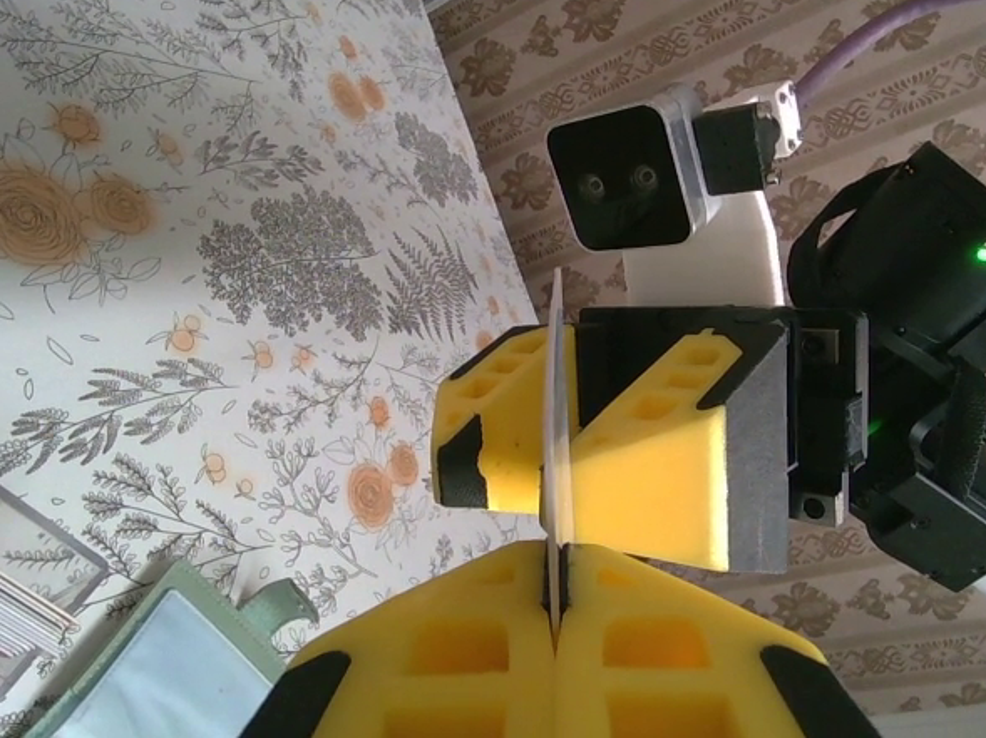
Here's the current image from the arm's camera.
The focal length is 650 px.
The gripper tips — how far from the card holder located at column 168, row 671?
around 0.239 meters

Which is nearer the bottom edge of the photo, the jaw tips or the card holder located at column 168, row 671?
the card holder located at column 168, row 671

